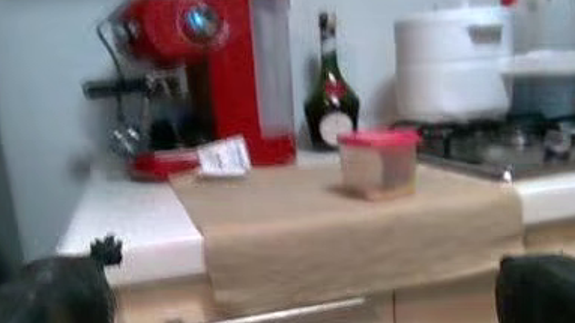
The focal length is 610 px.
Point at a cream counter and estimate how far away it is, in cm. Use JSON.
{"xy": [341, 227], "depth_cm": 60.4}
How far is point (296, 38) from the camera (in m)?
1.145
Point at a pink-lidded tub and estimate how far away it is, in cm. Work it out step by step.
Location: (376, 161)
Opposite edges: (341, 165), (416, 162)
Apparent span = √((416 − 341)² + (165 − 162)²) = 75 px
Physical span ≈ 8.3 cm
Depth = focal length × physical span ÷ apparent span = 610 × 8.3 ÷ 75 = 67.5 cm
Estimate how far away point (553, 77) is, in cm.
106.0
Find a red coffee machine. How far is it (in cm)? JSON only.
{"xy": [198, 68], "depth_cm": 92.0}
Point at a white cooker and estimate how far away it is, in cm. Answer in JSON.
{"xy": [455, 62], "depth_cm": 93.4}
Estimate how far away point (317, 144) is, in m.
1.077
